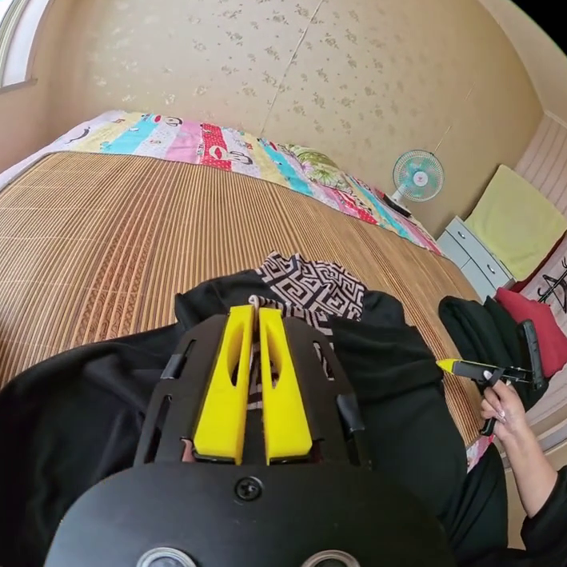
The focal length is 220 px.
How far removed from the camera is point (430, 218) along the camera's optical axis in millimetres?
2296

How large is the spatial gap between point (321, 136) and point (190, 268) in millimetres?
1625

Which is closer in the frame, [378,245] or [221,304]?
[221,304]

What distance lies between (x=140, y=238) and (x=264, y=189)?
1.627 ft

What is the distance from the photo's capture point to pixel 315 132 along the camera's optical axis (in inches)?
58.09

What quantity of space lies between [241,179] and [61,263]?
0.621 m

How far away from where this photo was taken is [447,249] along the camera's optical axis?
92.00 inches

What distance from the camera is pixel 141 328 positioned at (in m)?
0.255

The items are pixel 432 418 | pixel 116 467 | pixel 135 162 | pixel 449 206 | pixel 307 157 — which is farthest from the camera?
pixel 449 206

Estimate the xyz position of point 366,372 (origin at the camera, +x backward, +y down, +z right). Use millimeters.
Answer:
(-336, 139, 138)

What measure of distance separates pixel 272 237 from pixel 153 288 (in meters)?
0.310

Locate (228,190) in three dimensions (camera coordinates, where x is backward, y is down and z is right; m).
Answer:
(-0.634, -0.278, -0.158)

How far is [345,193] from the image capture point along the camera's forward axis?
4.168 ft

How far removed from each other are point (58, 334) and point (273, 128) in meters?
1.675

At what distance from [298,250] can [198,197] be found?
292 millimetres

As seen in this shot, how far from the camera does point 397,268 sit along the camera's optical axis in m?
0.804

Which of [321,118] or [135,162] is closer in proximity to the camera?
[135,162]

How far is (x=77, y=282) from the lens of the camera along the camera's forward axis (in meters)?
0.247

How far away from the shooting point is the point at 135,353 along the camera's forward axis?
0.662 feet

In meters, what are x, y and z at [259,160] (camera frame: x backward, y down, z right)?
(-1.014, -0.598, -0.104)

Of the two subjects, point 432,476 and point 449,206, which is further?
point 449,206

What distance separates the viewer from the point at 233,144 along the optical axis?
1092 mm

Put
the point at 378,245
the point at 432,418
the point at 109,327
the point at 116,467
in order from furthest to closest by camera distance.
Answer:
the point at 378,245, the point at 432,418, the point at 109,327, the point at 116,467
